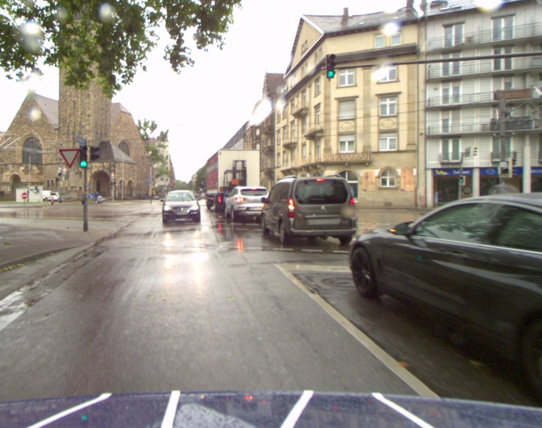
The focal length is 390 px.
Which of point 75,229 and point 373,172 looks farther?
point 373,172

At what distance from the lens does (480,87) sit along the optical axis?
42.2 metres

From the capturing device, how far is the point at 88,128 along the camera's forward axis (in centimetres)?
6269

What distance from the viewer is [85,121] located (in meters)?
62.8

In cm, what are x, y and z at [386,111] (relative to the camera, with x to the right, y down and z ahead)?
(1283, -1221, 5047)

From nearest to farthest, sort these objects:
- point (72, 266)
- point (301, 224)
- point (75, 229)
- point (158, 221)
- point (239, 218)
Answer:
point (72, 266) < point (301, 224) < point (75, 229) < point (239, 218) < point (158, 221)

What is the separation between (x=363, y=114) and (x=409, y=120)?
424 centimetres

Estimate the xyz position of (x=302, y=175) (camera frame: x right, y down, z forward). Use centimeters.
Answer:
(346, -515, 5313)

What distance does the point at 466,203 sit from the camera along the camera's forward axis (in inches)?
1837

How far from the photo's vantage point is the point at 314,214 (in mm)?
10023

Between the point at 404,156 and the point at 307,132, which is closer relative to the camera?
the point at 404,156

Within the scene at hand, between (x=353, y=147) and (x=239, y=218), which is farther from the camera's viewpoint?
(x=353, y=147)

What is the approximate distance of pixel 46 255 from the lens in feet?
27.4

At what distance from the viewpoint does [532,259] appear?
3461 millimetres

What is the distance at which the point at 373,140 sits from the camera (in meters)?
44.1

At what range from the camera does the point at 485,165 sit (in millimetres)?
42541

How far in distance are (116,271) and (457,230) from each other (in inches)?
235

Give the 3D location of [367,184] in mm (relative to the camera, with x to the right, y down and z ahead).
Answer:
(9342, -3194, 44255)

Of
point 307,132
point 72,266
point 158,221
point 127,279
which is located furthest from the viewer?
point 307,132

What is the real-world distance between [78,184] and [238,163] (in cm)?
5123

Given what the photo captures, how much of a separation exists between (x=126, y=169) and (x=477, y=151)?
4938 centimetres

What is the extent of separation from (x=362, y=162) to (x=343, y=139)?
317 cm

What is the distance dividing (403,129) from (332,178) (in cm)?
819
